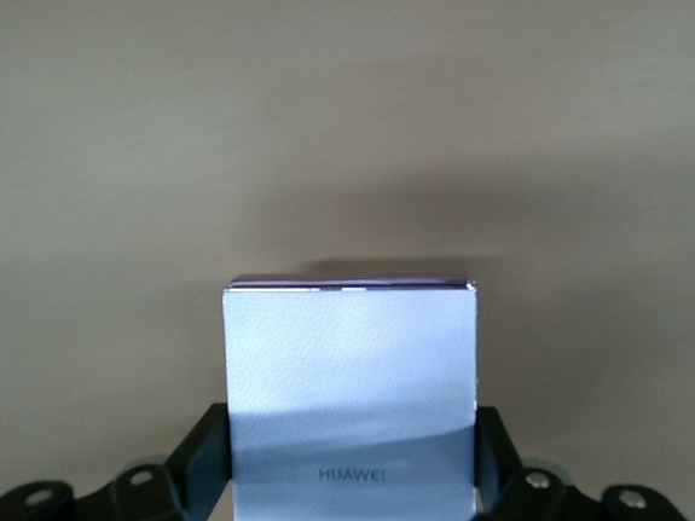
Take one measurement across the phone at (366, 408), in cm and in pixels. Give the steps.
Actual size ≈ 7.3 cm
Edges: (229, 408), (475, 408)
Size in the image = 475 - 229 = 246 px
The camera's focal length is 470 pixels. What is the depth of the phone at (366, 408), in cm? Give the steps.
Depth = focal length * actual size / size in the image = 470 * 7.3 / 246 = 13.9 cm
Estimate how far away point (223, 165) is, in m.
0.179
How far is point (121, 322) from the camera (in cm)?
18.7
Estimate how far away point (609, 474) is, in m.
0.208
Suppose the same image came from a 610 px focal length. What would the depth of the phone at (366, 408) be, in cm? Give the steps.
Depth = focal length * actual size / size in the image = 610 * 7.3 / 246 = 18.1 cm
